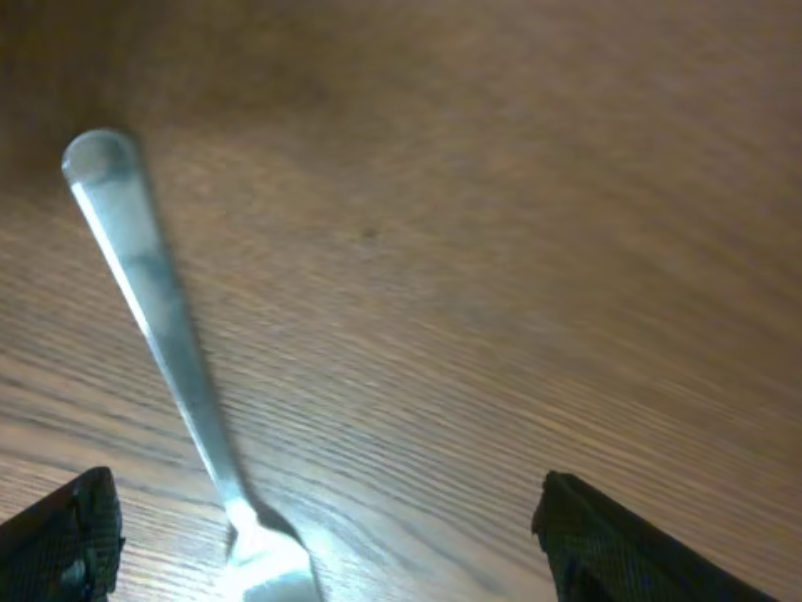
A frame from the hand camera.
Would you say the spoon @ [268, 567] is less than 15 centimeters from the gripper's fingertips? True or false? True.
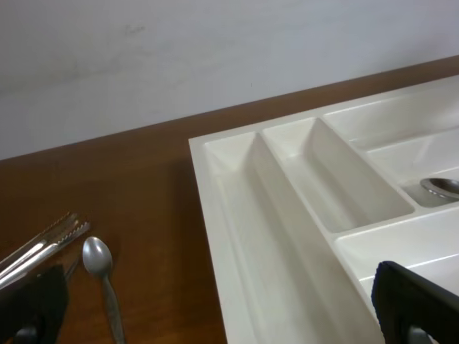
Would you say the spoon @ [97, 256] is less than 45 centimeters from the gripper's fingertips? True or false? True.
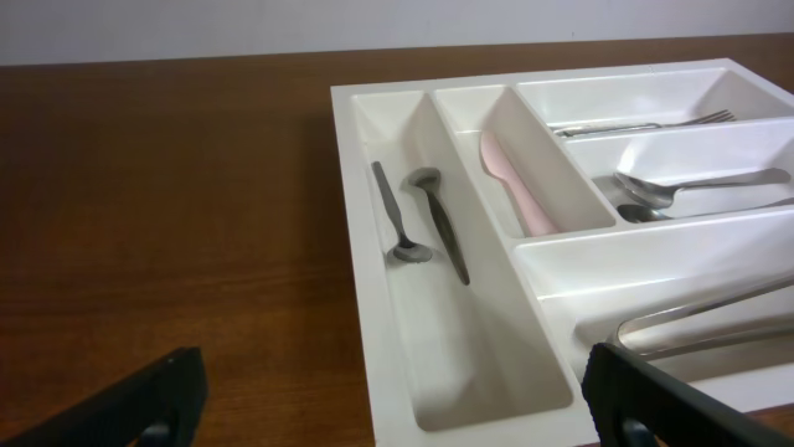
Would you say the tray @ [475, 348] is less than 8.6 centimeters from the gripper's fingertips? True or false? False.
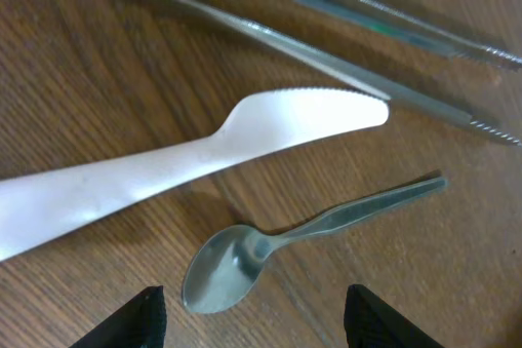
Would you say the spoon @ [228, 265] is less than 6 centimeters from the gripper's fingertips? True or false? True.
